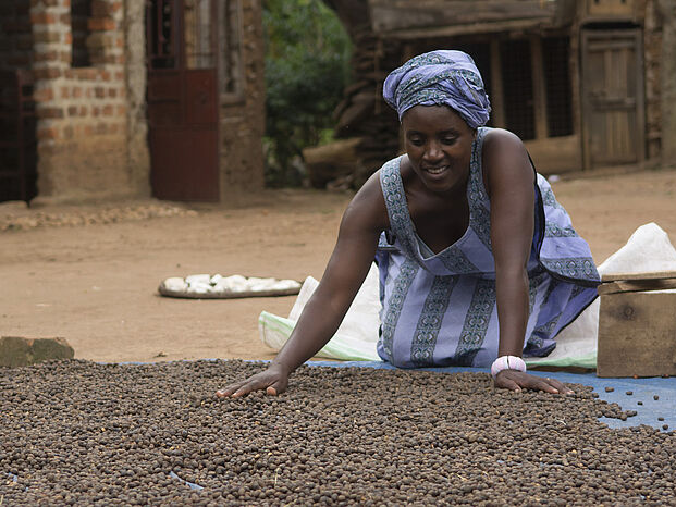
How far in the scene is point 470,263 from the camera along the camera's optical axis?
12.0 ft

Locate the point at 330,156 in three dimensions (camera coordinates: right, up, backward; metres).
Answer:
(-0.11, 1.38, -14.62)

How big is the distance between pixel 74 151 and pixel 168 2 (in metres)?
2.26

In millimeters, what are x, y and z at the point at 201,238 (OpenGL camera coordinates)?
(-1155, 125, -8751)

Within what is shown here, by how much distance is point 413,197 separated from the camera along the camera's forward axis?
3.50 m

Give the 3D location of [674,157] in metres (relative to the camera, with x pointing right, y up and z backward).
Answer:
(4.30, 1.23, -13.14)

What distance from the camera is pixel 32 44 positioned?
10.4 meters

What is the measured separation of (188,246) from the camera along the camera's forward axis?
27.4 feet

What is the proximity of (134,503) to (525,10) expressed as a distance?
11.3m

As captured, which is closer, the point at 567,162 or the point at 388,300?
the point at 388,300

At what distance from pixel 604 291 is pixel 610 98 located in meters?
10.8

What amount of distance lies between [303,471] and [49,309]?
3.31 metres

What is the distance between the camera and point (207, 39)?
11.8 m

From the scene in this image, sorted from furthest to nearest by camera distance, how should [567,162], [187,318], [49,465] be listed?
1. [567,162]
2. [187,318]
3. [49,465]

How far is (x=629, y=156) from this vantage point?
13870mm

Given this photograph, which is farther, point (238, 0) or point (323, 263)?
point (238, 0)

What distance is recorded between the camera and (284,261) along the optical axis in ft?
24.0

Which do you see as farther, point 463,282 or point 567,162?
point 567,162

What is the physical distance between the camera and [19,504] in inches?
93.5

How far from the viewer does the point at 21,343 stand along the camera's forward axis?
393 centimetres

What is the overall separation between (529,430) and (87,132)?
8226 millimetres

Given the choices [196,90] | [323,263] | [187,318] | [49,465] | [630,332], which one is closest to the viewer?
[49,465]

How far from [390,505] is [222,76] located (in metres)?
10.4
